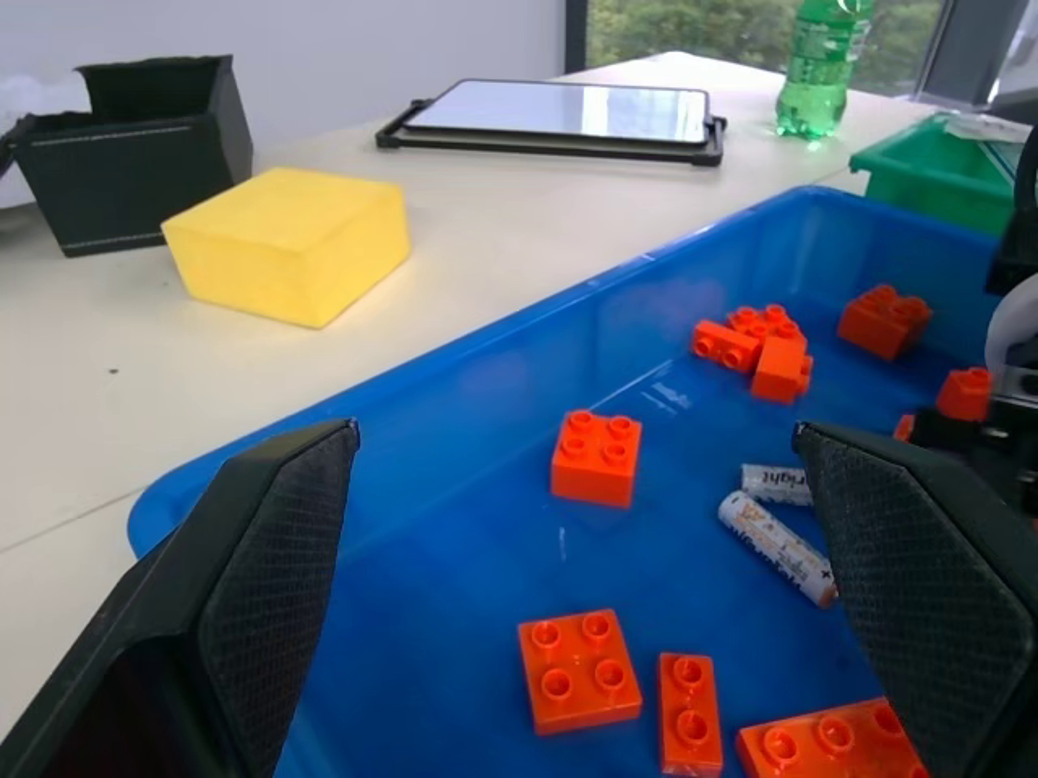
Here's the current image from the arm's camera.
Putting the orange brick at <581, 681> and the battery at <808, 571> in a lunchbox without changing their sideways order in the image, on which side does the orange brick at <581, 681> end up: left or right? left
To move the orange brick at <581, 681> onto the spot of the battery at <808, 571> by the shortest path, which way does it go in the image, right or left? right
